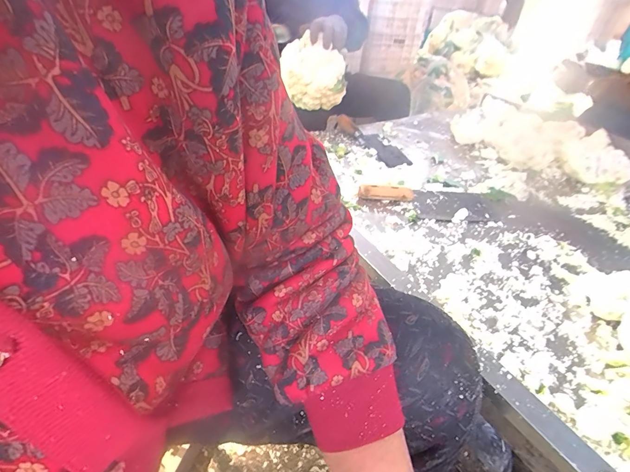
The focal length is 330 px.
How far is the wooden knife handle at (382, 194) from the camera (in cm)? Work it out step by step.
Edge pixels: (358, 191), (414, 194)
Actual span ≈ 12.3 cm
Span in pixels = √((414 − 358)² + (194 − 191)²) = 56 px
Distance = focal length × actual span ÷ span in pixels = 330 × 12.3 ÷ 56 = 72.5 cm
